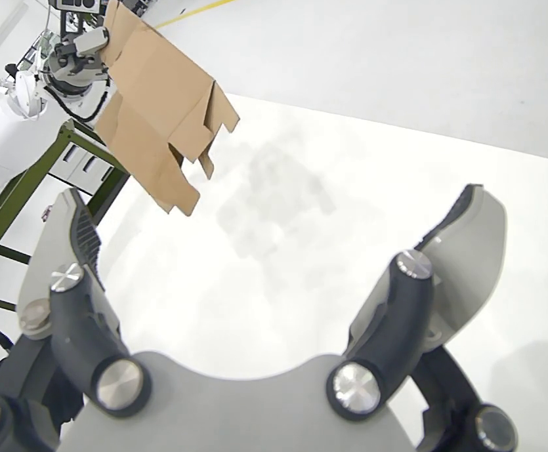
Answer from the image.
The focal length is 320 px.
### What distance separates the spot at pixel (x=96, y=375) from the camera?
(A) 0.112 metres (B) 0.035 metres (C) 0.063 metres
(C) 0.063 metres

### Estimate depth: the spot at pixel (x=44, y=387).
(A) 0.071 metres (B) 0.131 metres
(A) 0.071 metres

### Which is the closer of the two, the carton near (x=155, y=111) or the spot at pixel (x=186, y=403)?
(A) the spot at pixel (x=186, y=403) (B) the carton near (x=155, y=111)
(A) the spot at pixel (x=186, y=403)

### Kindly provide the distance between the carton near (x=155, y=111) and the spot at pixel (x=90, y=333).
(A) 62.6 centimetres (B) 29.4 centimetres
(B) 29.4 centimetres

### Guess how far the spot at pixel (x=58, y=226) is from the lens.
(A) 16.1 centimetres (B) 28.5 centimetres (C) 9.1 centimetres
(C) 9.1 centimetres

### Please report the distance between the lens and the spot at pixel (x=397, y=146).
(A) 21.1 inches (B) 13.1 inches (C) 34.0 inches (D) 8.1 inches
(B) 13.1 inches

